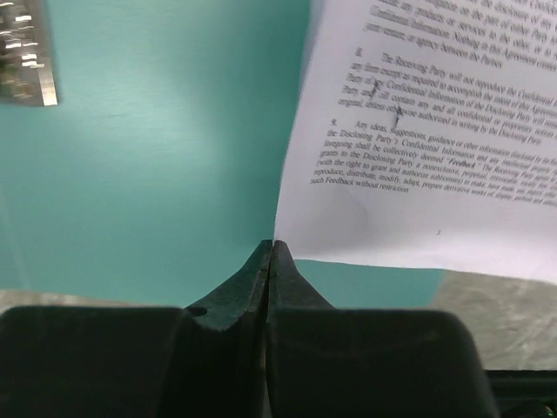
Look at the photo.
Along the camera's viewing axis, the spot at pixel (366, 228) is 17 centimeters out.
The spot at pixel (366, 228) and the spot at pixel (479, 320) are 13 centimeters apart.
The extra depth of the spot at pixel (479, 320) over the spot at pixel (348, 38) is 11 centimeters.
